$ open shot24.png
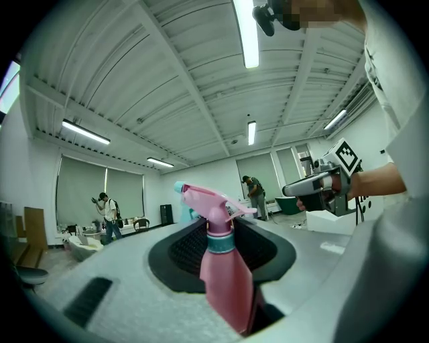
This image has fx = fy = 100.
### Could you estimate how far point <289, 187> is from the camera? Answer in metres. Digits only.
0.20

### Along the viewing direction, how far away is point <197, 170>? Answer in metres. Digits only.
4.80

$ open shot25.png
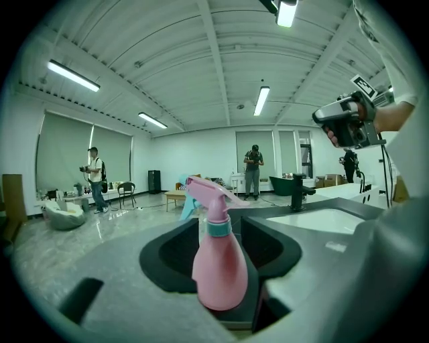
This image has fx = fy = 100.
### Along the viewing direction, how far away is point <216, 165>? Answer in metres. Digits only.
4.14

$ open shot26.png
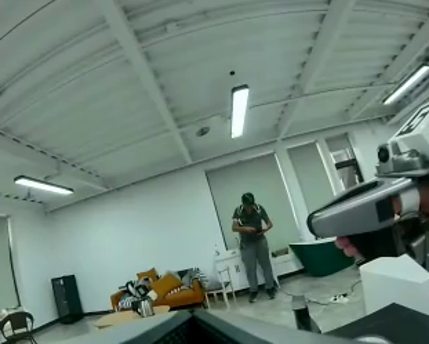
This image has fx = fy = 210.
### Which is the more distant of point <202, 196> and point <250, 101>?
point <202, 196>

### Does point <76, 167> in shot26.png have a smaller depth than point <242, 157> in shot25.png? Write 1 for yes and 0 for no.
1

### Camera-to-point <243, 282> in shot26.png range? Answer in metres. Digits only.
3.41

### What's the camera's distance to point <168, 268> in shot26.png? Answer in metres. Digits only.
3.88

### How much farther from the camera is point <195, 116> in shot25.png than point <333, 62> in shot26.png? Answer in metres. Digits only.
0.62

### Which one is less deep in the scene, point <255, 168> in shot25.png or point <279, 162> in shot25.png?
point <255, 168> in shot25.png

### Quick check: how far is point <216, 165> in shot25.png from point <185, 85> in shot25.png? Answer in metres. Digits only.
2.95

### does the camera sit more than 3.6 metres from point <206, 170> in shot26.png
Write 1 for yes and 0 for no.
1

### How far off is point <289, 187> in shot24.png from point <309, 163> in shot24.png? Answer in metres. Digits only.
5.56

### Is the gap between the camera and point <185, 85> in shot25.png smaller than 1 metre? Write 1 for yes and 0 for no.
0

